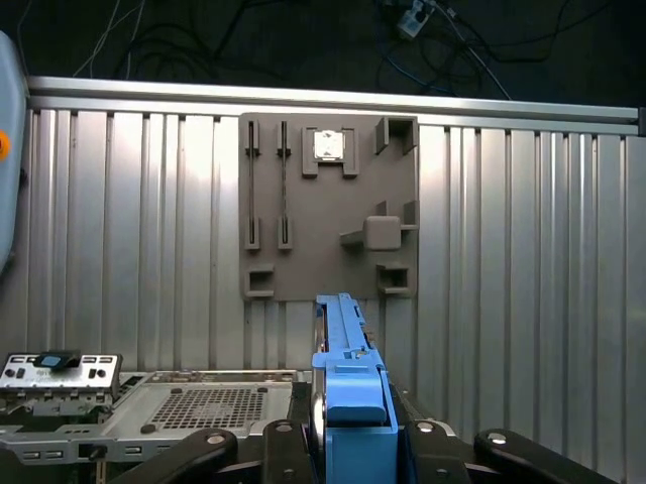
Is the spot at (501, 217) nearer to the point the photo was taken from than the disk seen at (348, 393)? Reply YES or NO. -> NO
